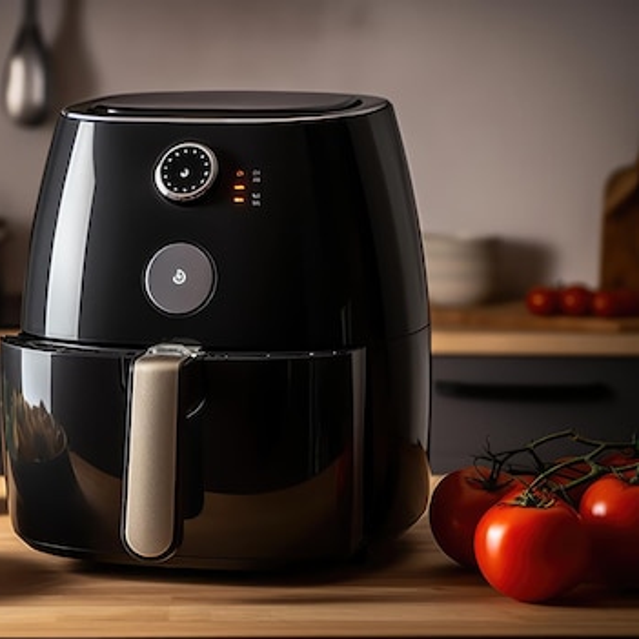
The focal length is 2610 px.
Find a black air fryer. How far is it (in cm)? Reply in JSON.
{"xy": [219, 334], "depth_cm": 170.5}
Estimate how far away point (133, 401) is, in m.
1.654
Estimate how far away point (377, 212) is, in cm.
173.9
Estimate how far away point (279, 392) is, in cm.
168.7
